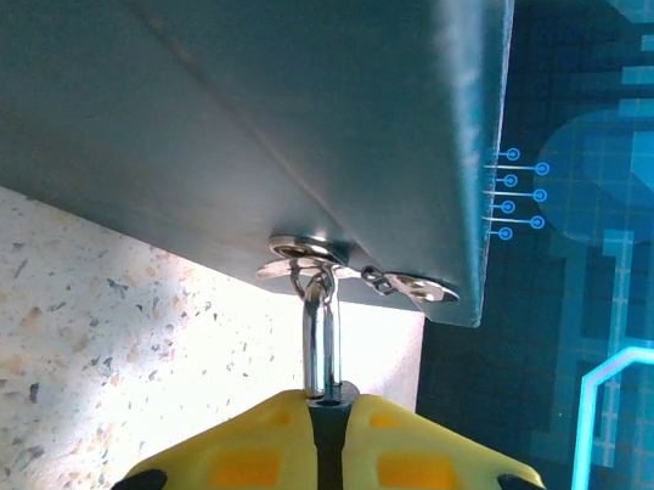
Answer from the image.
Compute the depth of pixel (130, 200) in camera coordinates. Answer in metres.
I'd say 0.081 metres.
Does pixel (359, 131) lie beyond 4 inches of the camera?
nope
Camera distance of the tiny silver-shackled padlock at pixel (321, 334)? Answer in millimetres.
I'd say 91 millimetres.
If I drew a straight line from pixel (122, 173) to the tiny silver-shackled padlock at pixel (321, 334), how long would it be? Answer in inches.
Around 1.8 inches.
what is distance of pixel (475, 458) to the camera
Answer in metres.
Somewhere near 0.066 metres.
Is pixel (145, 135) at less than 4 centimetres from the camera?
nope
